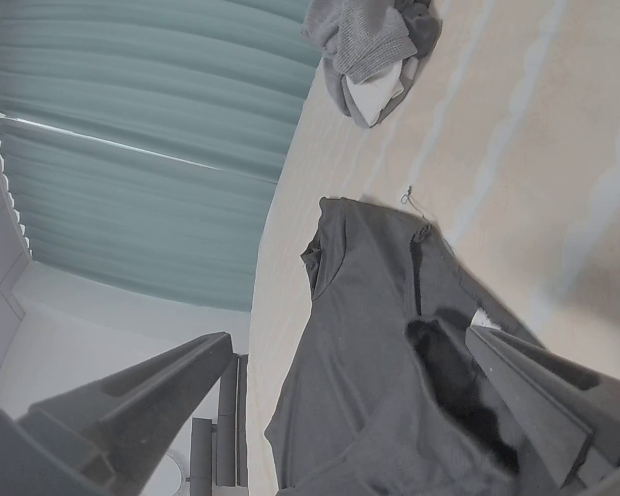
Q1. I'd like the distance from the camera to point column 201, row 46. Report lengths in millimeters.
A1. About 1103 millimeters.

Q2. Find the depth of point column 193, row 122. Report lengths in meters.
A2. About 1.401 meters.

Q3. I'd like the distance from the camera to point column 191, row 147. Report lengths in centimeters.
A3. About 151.8 centimeters.

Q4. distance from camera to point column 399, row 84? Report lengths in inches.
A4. About 9.2 inches.

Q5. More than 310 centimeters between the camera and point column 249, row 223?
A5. No.

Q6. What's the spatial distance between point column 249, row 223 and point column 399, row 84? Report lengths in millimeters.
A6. About 1839 millimeters.

